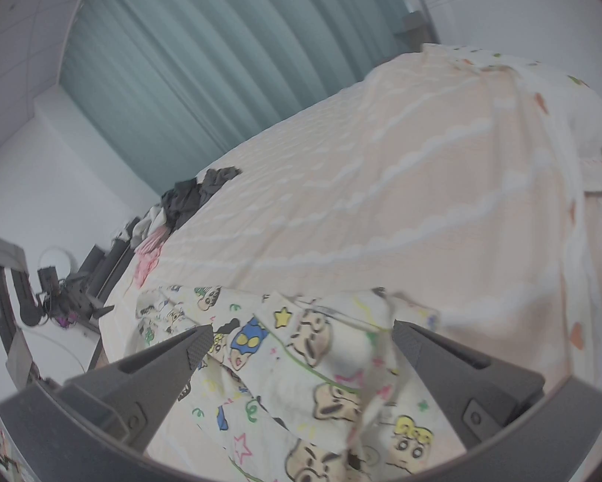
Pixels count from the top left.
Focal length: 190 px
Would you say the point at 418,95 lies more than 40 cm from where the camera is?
no

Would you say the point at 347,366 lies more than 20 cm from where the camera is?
no

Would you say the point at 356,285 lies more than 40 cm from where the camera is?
no

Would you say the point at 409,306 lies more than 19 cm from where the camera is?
no

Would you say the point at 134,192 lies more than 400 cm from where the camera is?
no

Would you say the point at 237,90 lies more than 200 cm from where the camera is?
no

